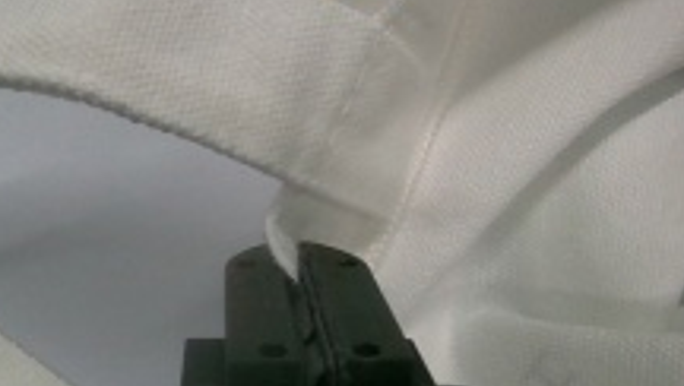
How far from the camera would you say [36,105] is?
0.490ft

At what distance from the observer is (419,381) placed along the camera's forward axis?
8.0 centimetres

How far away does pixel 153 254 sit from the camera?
0.465 feet

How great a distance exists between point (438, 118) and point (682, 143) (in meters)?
0.04

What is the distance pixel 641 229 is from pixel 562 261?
1.2cm

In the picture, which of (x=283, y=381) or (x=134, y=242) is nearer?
(x=283, y=381)

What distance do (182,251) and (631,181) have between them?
0.277 ft

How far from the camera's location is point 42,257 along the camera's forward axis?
135 mm

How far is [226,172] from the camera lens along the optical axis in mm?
154

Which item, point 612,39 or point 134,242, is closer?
point 612,39

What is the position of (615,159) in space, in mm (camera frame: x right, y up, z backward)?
(40, 5, -111)

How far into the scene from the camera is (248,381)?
77mm

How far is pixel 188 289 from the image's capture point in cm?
14.0

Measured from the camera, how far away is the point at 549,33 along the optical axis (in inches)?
4.07

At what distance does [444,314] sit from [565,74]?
46 millimetres

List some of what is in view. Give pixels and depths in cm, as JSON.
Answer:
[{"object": "strap handle", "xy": [33, 42], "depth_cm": 6.6}, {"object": "bag", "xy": [581, 197], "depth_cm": 11.2}]

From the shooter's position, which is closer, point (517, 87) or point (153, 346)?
point (517, 87)

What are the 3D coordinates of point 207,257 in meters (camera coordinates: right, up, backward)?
(-0.029, -0.014, -0.144)
